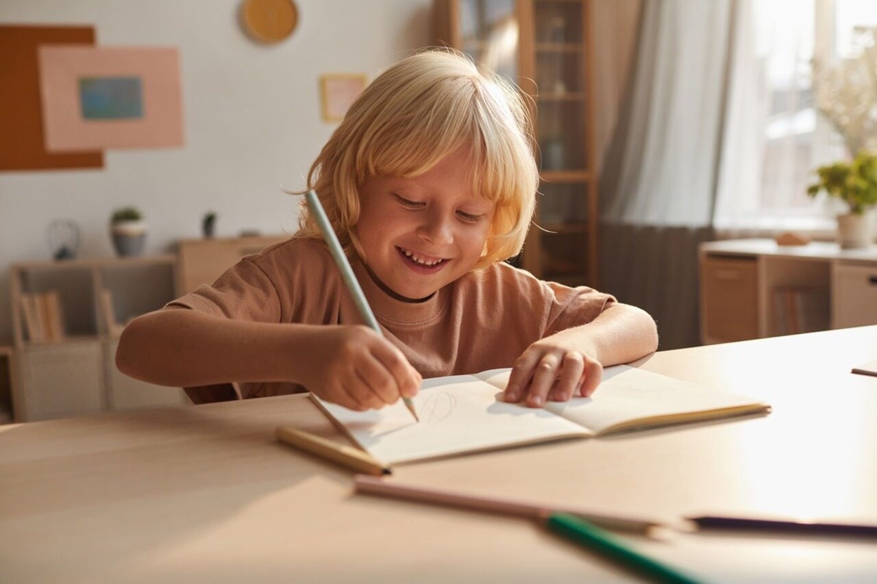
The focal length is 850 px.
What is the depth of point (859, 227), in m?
2.88
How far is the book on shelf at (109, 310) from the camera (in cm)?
374.0
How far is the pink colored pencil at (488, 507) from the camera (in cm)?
50.8
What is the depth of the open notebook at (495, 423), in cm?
71.4
